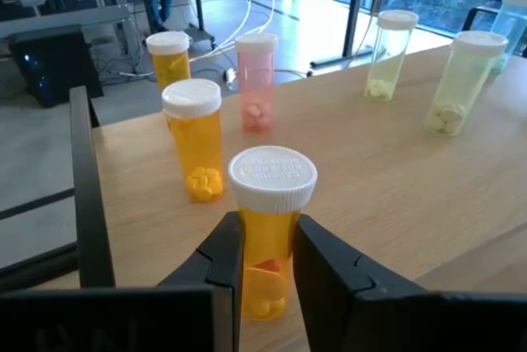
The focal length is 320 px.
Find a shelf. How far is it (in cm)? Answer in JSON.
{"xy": [394, 147], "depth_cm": 21.3}
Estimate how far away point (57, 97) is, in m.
2.008
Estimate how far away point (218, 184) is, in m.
0.177
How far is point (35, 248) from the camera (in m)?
1.291
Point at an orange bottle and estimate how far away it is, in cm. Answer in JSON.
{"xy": [269, 224], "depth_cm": 9.5}
